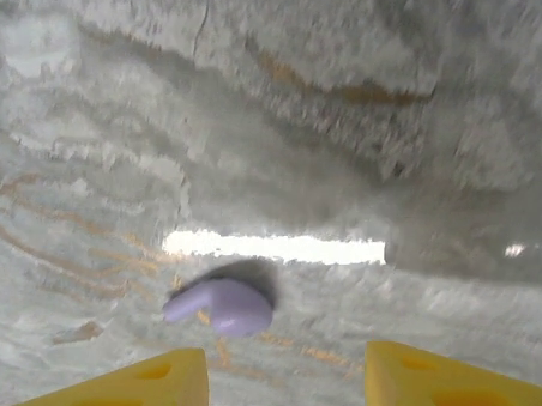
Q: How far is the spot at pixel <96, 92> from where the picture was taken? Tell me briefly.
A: About 4.5 inches.
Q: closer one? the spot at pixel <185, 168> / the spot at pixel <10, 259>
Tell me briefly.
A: The spot at pixel <185, 168>, I think.
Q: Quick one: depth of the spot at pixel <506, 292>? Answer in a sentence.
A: It's 4.1 inches away.
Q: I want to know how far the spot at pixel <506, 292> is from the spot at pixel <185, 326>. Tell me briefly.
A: Estimated: 3.4 inches.
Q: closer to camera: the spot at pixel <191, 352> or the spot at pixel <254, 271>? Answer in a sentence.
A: I'd say the spot at pixel <191, 352>.
